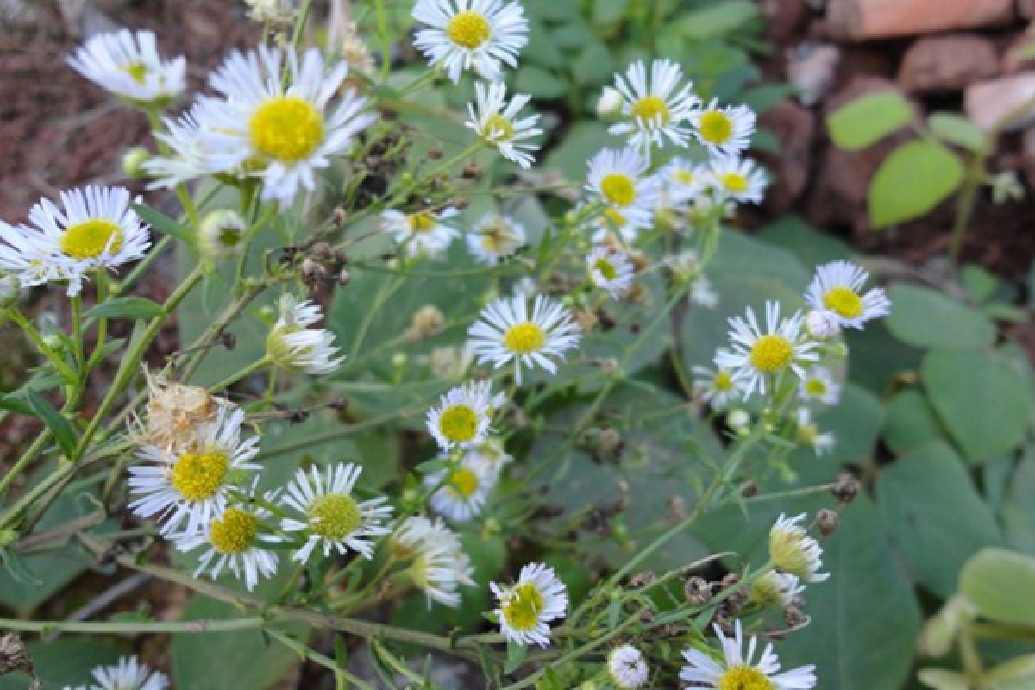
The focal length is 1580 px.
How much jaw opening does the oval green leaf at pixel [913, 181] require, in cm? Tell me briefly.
In reality, the oval green leaf at pixel [913, 181] is 1.3cm wide.
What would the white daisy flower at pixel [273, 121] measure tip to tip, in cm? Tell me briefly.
Physically, the white daisy flower at pixel [273, 121] is about 2.2cm in length.
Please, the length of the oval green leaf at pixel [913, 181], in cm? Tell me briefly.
At its longest, the oval green leaf at pixel [913, 181] measures roughly 2.0cm.
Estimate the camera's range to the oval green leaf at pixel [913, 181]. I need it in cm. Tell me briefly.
Along the camera's viewing axis, the oval green leaf at pixel [913, 181] is 30.7cm out.
